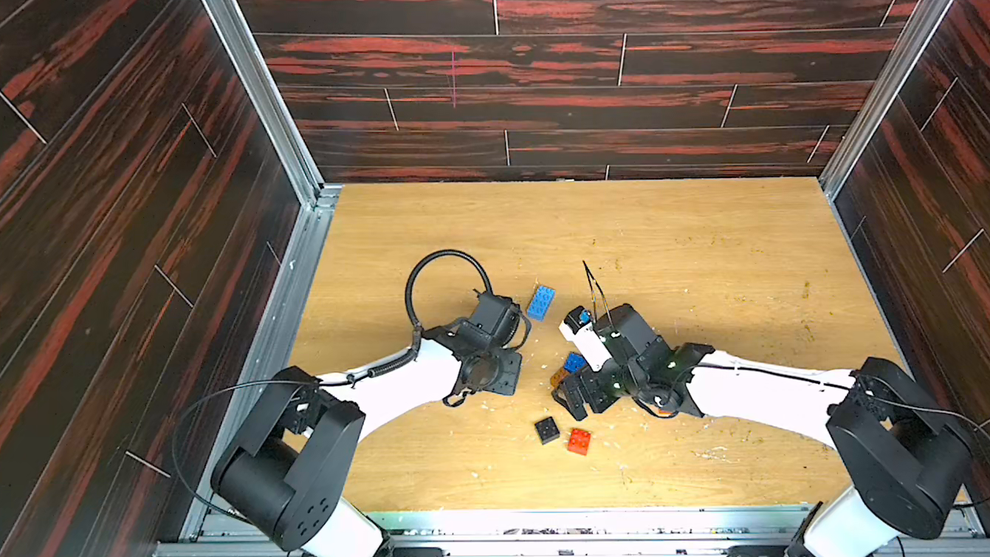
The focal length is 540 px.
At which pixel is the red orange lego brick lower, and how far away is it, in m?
(579, 442), 0.857 m
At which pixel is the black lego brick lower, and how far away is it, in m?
(545, 428), 0.871 m
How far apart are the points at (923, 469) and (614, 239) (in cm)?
73.1
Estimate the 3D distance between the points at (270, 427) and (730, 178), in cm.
108.2
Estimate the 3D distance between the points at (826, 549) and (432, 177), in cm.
98.5
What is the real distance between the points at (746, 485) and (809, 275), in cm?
45.3
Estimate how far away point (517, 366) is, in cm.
82.8
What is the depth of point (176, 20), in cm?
82.5
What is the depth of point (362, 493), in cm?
83.2
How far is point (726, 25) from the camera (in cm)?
93.7
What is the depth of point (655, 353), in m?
0.700
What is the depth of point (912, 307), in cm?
98.7
